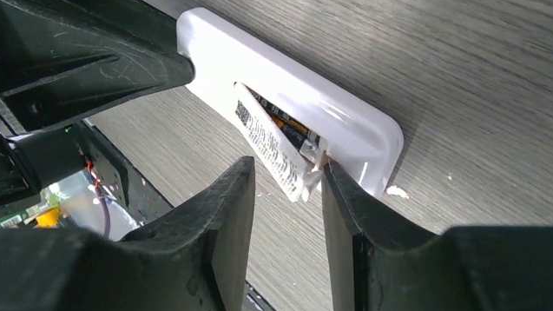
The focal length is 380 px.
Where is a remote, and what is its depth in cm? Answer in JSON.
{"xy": [306, 86], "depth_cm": 15.6}
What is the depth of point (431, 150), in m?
0.144
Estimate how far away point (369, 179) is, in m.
0.150
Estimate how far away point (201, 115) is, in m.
0.250
